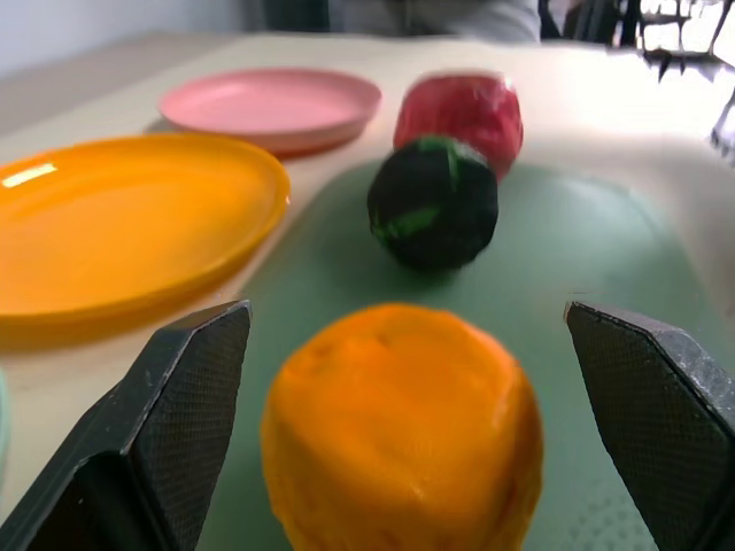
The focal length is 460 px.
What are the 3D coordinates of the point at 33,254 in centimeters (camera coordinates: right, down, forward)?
(-18.0, -1.3, 24.0)

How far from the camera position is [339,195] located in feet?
0.971

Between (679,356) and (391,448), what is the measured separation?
5.2 cm

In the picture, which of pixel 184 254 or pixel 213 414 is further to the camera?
pixel 184 254

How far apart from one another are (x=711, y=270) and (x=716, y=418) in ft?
0.716

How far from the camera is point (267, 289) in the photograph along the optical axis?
219mm

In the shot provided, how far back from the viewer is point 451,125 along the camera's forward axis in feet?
0.811

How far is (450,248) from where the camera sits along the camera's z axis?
20.0 centimetres

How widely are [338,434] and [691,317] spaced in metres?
0.189

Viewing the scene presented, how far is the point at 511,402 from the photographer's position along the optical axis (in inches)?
3.83

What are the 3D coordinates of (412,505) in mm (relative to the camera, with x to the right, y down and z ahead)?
(8, 41, 81)

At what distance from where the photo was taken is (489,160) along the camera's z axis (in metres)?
0.256

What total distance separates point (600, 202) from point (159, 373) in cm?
28.9

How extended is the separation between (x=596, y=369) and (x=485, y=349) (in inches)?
1.03

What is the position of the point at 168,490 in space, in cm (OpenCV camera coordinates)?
(-2.8, 3.0, 6.3)

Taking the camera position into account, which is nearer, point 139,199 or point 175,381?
point 175,381

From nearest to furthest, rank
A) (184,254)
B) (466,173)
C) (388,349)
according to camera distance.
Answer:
(388,349)
(466,173)
(184,254)

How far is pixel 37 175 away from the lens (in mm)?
290

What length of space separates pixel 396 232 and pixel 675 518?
0.147m

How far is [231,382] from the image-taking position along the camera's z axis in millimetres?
91

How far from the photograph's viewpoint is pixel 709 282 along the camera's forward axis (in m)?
0.223

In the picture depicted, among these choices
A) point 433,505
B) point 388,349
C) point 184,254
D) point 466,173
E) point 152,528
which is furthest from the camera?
point 184,254

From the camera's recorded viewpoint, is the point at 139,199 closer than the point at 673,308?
No
